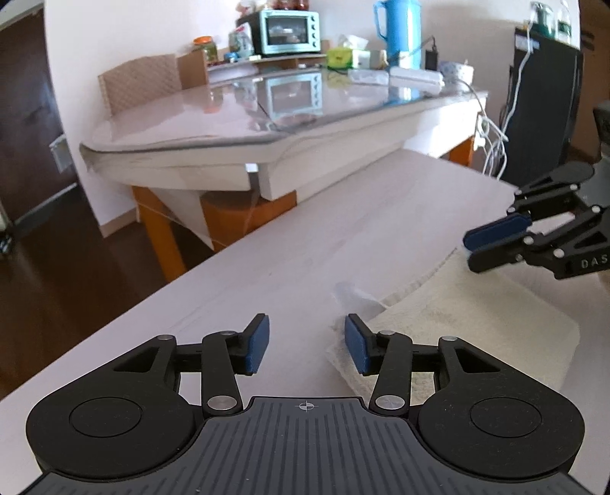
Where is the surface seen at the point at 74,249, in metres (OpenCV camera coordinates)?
(-1.491, -0.016, 1.398)

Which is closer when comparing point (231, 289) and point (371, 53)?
point (231, 289)

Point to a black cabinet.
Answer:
(541, 102)

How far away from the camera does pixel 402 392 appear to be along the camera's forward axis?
0.207 ft

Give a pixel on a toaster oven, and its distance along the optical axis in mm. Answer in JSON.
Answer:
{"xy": [289, 30], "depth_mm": 1343}

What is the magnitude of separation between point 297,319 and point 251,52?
167.9cm

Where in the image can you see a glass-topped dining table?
(248, 114)

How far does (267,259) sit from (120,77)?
1396 millimetres

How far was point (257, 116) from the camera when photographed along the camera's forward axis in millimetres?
305

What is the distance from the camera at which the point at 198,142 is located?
244 mm

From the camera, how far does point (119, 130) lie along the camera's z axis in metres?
0.392

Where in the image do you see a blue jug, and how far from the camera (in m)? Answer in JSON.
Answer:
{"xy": [400, 30], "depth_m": 0.689}

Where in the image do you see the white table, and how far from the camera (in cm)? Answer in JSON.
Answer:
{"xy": [266, 266], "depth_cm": 24.4}

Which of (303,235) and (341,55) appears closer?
(303,235)

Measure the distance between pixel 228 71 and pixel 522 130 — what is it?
1.540 meters

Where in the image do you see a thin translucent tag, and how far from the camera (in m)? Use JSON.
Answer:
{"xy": [351, 293], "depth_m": 0.215}

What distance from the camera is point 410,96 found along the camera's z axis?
1.350 feet

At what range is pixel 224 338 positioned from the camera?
9.7 centimetres

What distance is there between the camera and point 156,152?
255 millimetres

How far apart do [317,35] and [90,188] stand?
1675 millimetres

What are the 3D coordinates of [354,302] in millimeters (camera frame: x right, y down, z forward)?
(36, 38, 208)

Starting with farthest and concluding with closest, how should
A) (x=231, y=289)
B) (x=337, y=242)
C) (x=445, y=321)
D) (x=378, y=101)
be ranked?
(x=378, y=101) > (x=337, y=242) > (x=231, y=289) > (x=445, y=321)

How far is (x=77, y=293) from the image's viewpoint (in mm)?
1110
